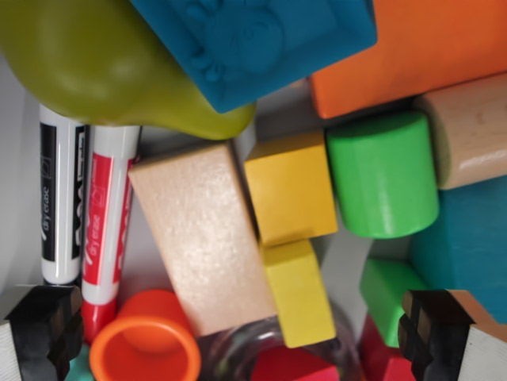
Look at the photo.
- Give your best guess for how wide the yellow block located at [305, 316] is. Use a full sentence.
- The estimated width of the yellow block located at [305, 316] is 0.021 m.
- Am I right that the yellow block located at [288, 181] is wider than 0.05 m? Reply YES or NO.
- NO.
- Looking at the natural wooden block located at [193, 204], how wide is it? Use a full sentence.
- A gripper closing on the natural wooden block located at [193, 204] needs an opening of about 0.045 m.
